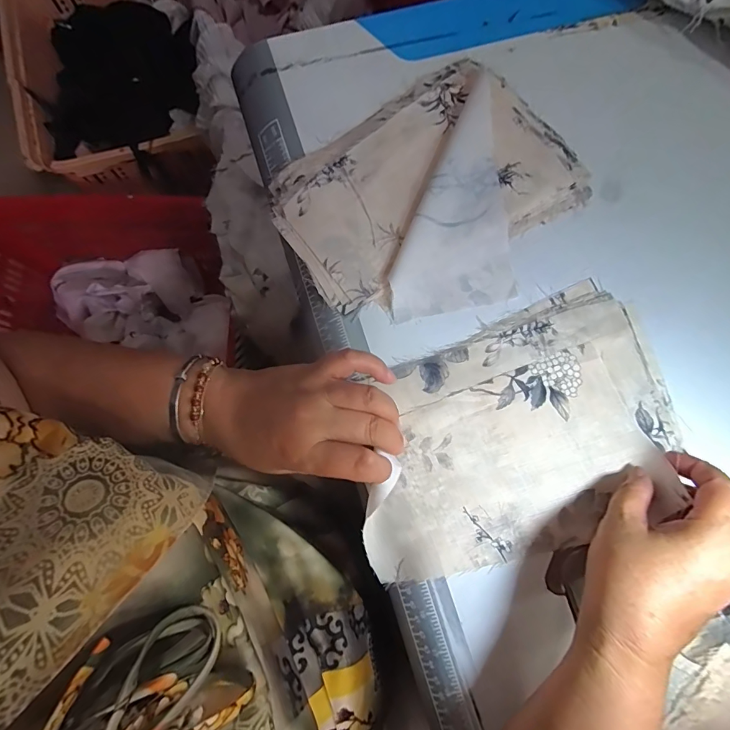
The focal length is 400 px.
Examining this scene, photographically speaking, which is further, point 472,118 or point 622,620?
point 472,118

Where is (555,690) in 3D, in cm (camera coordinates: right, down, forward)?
(10.6, 18.1, 22.3)

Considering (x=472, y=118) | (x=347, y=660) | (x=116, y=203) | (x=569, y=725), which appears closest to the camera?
(x=569, y=725)

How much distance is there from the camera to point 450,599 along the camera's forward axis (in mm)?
284

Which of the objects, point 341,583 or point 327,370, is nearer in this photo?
point 327,370

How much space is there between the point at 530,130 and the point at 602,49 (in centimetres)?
13.2

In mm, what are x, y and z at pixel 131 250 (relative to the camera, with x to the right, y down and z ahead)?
(-578, -282, 992)

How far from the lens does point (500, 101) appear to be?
35.3 centimetres

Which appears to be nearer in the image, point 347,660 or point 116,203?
point 347,660

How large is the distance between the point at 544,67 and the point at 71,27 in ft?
4.06

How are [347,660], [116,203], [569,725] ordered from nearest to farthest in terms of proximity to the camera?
[569,725], [347,660], [116,203]

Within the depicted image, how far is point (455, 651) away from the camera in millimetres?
276

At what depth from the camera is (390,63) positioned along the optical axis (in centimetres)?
37.5

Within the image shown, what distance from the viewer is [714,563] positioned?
218mm

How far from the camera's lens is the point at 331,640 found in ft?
0.92

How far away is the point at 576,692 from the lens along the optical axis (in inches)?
8.37

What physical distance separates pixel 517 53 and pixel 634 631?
1.547 feet

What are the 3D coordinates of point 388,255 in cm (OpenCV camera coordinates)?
(1.9, -8.9, 32.6)

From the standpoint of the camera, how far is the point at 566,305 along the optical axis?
331mm

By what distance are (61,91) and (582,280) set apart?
1.34m

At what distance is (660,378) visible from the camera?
1.049ft

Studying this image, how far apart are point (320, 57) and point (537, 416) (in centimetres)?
37.9

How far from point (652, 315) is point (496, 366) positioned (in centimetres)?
14.8
